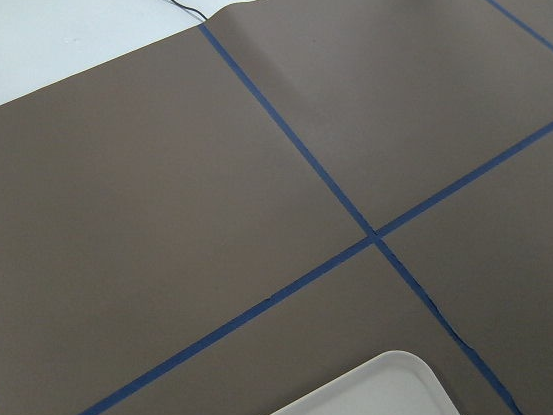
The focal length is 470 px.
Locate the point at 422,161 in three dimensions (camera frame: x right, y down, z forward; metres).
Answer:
(0.174, -0.055, 0.555)

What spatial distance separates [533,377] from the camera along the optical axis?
43.6 centimetres

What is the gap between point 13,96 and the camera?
729 mm

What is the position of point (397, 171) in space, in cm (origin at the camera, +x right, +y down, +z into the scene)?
(14.2, -4.2, 54.7)

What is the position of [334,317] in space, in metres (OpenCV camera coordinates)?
(0.058, 0.109, 0.461)

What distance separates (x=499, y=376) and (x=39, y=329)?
44.2 centimetres

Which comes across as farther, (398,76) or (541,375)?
(398,76)

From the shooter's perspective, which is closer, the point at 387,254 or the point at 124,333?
the point at 124,333

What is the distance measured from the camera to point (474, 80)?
62.0cm

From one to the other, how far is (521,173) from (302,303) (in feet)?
1.006

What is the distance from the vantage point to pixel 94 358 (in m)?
0.439

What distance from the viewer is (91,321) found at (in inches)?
17.94

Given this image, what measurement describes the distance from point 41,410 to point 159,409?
0.106m

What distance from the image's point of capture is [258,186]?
534 millimetres

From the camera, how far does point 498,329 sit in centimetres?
45.7

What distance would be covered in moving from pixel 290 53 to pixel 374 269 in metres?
0.326

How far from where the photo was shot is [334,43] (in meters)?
0.650

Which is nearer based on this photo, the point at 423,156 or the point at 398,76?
the point at 423,156

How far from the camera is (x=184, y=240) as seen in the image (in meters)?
0.500

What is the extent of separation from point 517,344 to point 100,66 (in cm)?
59.4

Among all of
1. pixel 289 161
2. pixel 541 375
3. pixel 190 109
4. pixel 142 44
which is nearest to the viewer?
pixel 541 375

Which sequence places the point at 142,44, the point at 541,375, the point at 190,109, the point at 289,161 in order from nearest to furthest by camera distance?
1. the point at 541,375
2. the point at 289,161
3. the point at 190,109
4. the point at 142,44

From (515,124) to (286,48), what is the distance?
31.4 cm
